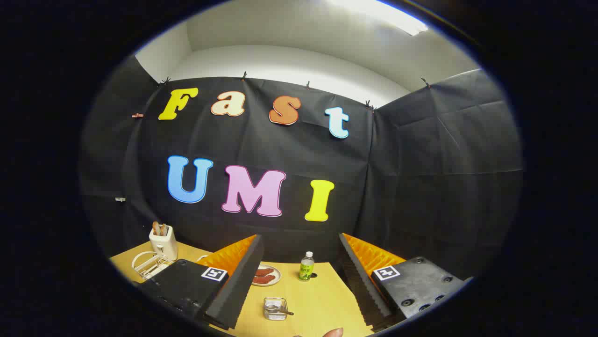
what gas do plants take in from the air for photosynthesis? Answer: plants take in carbon dioxide for photosynthesis.
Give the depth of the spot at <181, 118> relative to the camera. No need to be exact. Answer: ~71 centimeters
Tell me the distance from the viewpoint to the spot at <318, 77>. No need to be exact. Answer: ~111 centimeters
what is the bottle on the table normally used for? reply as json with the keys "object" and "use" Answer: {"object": "bottle", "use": "holding liquid, such as a drink"}
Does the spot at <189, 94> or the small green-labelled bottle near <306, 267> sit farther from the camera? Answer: The spot at <189, 94>
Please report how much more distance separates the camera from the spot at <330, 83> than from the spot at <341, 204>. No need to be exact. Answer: ~17 centimeters
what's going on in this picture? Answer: a fisheye view past two gripper fingers shows a wooden table with a few items on it, in front of a black cloth backdrop decorated with big colourful letters.
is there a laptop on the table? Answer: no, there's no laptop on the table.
